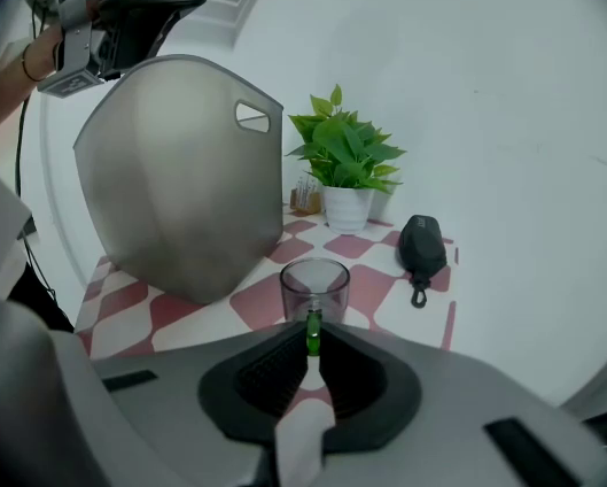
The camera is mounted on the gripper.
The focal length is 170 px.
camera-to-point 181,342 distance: 13 cm.
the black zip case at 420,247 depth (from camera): 20 cm.
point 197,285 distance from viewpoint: 16 cm.
